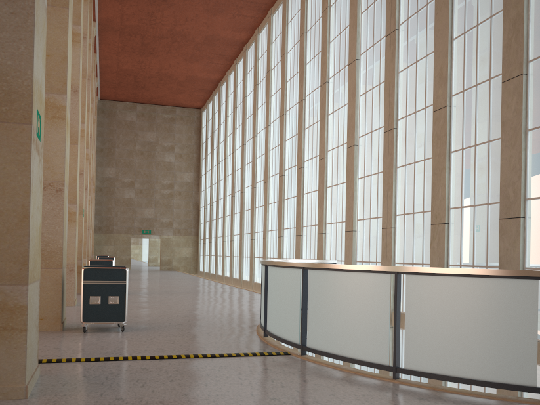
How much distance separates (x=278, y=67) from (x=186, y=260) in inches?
1224

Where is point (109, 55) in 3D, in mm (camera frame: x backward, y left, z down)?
(-47166, 12591, -11509)

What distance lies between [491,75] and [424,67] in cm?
365

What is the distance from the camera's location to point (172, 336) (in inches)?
516

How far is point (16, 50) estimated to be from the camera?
7.70 meters

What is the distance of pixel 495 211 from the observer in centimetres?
1516

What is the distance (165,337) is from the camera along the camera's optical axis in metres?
12.9

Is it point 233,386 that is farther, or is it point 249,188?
point 249,188

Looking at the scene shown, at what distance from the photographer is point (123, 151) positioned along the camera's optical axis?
60869 mm

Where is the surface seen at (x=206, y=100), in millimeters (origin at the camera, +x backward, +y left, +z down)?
(-59667, 6387, -10240)

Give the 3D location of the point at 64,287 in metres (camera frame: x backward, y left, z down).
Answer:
(-14.63, 5.17, 2.15)

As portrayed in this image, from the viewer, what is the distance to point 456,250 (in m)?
16.7

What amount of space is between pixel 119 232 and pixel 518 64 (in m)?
50.8

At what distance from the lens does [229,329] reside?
14.5 metres

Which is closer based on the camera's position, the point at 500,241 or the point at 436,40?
the point at 500,241

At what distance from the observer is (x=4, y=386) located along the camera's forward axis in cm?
728

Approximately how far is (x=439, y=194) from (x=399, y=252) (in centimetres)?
325

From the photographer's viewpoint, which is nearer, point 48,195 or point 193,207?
point 48,195

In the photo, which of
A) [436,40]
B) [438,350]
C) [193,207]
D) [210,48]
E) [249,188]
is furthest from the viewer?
[193,207]

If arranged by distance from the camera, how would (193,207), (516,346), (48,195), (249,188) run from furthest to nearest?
(193,207) > (249,188) > (48,195) > (516,346)

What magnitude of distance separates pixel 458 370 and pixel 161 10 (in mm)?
34954

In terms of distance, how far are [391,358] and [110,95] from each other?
4669 centimetres

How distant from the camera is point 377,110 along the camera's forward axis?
22302mm
